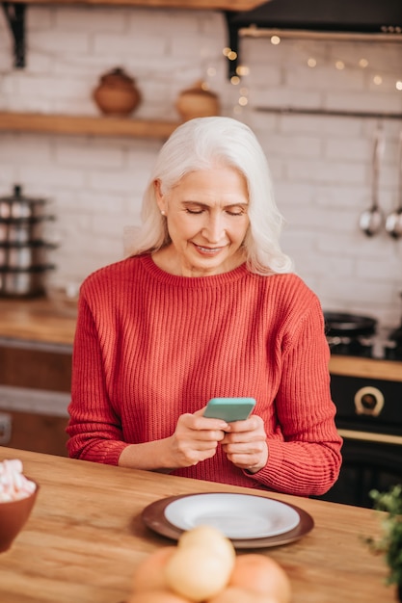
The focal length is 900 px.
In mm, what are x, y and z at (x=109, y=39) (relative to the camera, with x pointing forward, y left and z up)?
(3600, 368, 1056)

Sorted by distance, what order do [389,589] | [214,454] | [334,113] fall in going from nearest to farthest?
[389,589], [214,454], [334,113]

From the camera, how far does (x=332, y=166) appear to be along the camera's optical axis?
3443 mm

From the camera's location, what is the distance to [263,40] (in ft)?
11.3

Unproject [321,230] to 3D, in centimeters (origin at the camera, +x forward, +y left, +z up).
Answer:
(348, -47, 28)

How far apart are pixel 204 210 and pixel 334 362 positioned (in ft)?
3.62

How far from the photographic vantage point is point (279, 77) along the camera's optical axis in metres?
3.45

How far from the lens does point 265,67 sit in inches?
136

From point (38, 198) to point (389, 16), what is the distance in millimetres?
1609

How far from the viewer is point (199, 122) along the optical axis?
76.7 inches

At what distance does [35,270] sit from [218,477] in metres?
1.97

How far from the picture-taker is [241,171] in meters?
1.91

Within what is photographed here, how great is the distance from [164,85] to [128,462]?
214 centimetres

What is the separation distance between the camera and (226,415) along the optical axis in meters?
1.58

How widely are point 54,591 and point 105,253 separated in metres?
2.65

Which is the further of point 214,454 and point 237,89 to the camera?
point 237,89

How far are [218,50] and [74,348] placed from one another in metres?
1.84

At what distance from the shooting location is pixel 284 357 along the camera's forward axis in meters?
1.95

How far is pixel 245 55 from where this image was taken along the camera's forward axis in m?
3.47

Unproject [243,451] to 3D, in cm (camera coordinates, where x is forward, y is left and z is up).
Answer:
(169, -8, -28)

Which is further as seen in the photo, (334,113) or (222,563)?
(334,113)

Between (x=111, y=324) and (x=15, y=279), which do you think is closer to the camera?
(x=111, y=324)

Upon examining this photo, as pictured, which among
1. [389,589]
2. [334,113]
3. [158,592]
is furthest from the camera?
[334,113]
